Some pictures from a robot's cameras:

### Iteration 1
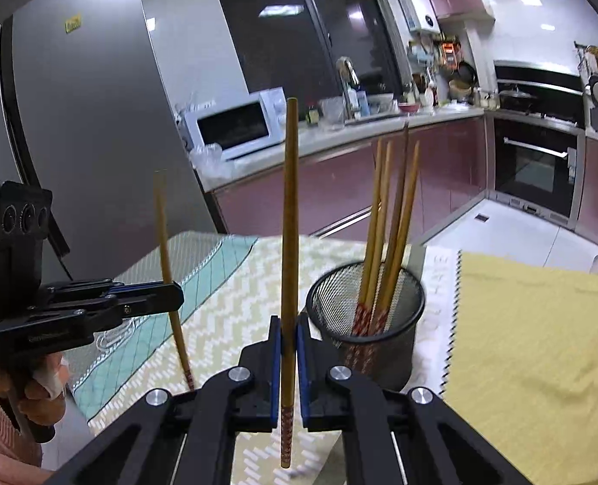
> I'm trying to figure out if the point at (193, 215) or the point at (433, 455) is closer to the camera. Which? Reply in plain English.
For the point at (193, 215) versus the point at (433, 455), closer to the camera is the point at (433, 455).
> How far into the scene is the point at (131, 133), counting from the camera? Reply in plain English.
The image puts the point at (131, 133) at a depth of 584 mm.
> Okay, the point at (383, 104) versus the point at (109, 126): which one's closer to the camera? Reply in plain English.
Of the point at (383, 104) and the point at (109, 126), nearest the camera position is the point at (109, 126).
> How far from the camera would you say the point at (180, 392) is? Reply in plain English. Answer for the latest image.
The point at (180, 392) is at a depth of 243 mm.

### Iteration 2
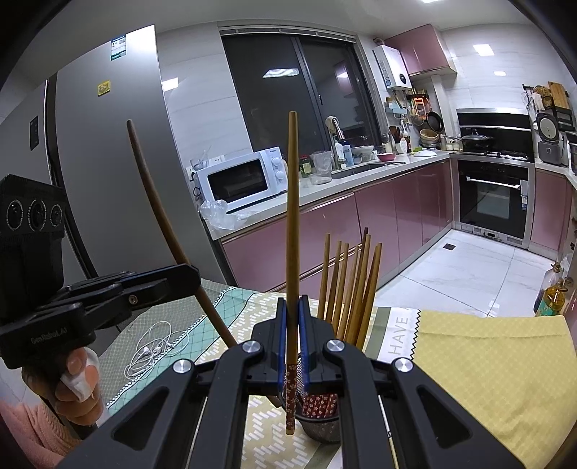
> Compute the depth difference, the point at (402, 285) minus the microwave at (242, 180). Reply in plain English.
The range offset of the point at (402, 285) beyond the microwave at (242, 180) is 377 mm.
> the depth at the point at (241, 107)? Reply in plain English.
The point at (241, 107) appears at a camera distance of 1265 mm.
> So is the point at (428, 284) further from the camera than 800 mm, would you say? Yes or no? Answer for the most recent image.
Yes

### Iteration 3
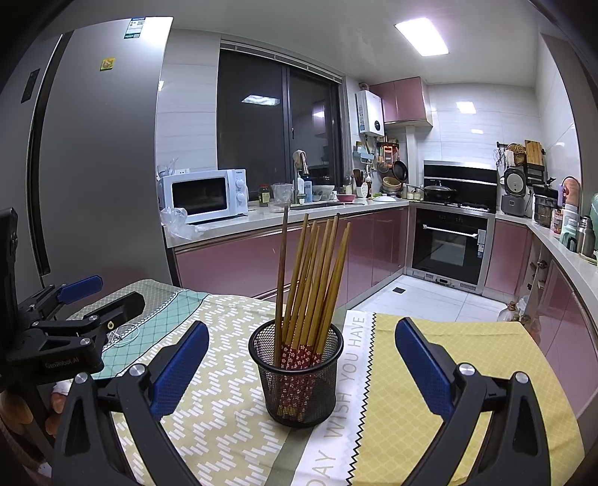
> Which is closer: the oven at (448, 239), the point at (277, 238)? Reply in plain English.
Of the two, the oven at (448, 239) and the point at (277, 238), the one nearest the camera is the point at (277, 238).
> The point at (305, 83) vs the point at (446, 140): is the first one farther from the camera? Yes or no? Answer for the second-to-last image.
No
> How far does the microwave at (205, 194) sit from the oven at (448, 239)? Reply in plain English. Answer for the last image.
Taking depth into account, the oven at (448, 239) and the microwave at (205, 194) are 2057 mm apart.
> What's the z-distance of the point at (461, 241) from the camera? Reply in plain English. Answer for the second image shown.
The z-distance from the camera to the point at (461, 241) is 1621 mm.
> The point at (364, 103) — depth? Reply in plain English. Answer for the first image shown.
The point at (364, 103) appears at a camera distance of 1579 mm.
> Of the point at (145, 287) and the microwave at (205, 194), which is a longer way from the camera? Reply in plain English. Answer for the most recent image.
Of the point at (145, 287) and the microwave at (205, 194), the one with the larger depth is the microwave at (205, 194).
